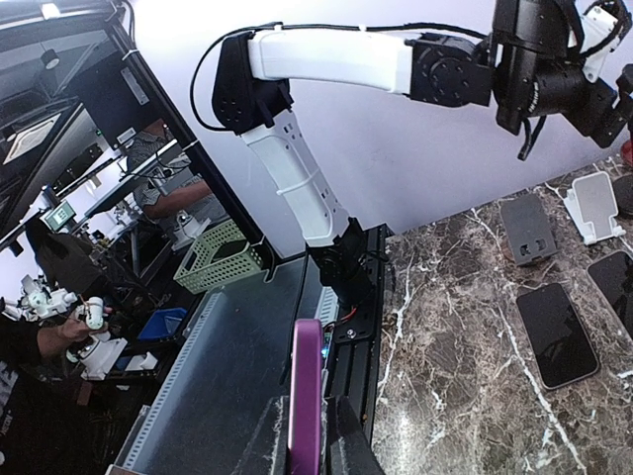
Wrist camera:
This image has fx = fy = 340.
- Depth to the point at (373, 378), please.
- 17.1 in.
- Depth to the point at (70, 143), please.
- 187.0 in.
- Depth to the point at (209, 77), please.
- 24.3 in.
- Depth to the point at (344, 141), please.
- 25.3 in.
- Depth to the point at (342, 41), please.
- 11.2 in.
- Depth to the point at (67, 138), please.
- 185.0 in.
